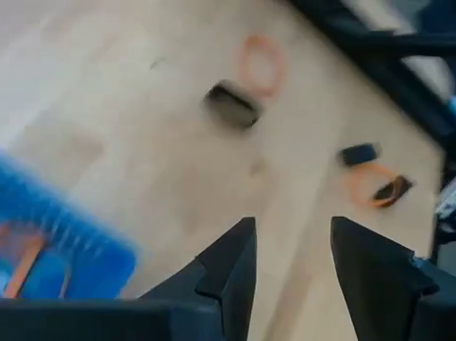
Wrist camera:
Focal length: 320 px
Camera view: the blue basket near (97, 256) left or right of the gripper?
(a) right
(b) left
b
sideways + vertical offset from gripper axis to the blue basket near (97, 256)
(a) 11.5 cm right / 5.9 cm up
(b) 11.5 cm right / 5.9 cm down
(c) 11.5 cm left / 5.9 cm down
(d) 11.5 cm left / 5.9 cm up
c
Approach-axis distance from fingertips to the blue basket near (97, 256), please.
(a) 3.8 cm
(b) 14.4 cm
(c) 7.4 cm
c
